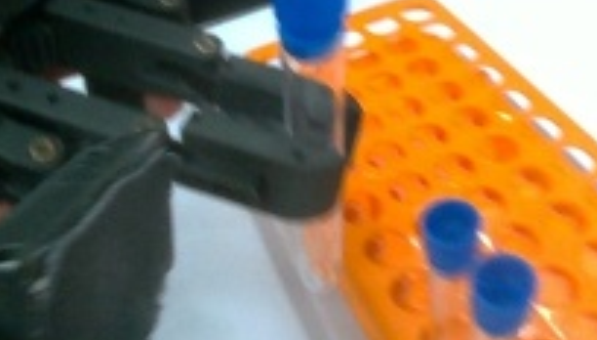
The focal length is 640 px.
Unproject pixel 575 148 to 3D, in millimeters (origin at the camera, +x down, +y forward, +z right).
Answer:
(-9, 266, 121)

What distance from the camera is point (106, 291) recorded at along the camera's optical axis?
0.078 meters

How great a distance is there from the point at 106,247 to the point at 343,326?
0.719 ft

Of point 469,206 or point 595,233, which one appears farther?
point 595,233

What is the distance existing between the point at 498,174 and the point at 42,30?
180 millimetres

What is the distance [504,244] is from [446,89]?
0.097 m

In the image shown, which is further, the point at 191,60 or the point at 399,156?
the point at 399,156

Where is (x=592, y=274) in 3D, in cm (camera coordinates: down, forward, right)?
(3.9, 22.9, 10.9)

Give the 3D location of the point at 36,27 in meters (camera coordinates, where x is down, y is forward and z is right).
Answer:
(-0.040, 0.182, -0.072)

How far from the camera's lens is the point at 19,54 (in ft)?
0.598

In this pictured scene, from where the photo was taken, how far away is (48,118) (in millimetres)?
150

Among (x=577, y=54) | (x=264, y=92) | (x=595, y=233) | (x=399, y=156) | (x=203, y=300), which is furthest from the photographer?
(x=577, y=54)

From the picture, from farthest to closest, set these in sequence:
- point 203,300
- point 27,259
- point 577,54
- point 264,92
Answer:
point 577,54 → point 203,300 → point 264,92 → point 27,259

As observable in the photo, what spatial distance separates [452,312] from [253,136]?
8.0 centimetres

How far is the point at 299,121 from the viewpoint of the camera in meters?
0.152

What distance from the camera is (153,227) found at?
0.089 meters

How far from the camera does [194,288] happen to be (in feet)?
1.023

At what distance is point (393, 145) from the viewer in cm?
28.7

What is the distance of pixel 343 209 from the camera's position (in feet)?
0.883

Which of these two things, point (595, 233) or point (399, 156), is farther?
point (399, 156)

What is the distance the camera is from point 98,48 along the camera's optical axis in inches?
7.41

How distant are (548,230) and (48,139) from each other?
18.1 centimetres
